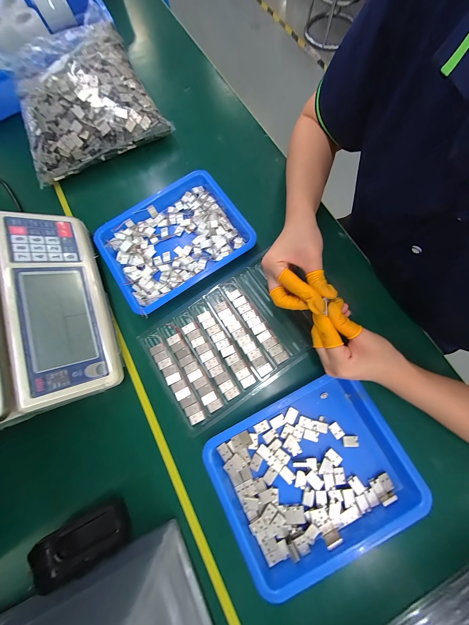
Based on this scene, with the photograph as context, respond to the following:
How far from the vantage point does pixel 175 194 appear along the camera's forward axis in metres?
0.350

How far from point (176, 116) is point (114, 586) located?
67.6 cm

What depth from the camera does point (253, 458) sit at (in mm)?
263

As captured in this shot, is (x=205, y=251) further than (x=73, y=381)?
Yes

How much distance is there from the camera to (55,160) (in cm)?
35.0

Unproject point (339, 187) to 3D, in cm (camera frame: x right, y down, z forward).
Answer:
(29.0, -34.5, 56.8)

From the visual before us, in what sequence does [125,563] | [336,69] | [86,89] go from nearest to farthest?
[125,563] < [336,69] < [86,89]

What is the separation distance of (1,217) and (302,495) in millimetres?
531

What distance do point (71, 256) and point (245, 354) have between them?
294 millimetres

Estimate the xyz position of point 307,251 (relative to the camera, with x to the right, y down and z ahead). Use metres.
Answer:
(0.083, -0.070, 0.235)

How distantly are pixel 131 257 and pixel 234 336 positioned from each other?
213mm

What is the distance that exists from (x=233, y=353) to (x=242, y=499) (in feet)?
0.578

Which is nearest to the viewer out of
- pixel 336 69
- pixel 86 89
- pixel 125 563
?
pixel 125 563

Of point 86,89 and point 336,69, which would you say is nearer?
point 336,69

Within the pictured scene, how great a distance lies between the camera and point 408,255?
237mm

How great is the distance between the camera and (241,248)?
312 mm

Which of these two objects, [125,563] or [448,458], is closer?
[125,563]

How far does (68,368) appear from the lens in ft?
0.823

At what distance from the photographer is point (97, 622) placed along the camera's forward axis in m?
0.166

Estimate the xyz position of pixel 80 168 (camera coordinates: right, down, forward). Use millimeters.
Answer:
(-280, -263, 374)

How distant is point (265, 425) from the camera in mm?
272

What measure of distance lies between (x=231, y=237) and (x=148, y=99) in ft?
0.963

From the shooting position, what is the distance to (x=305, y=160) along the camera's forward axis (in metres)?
0.293
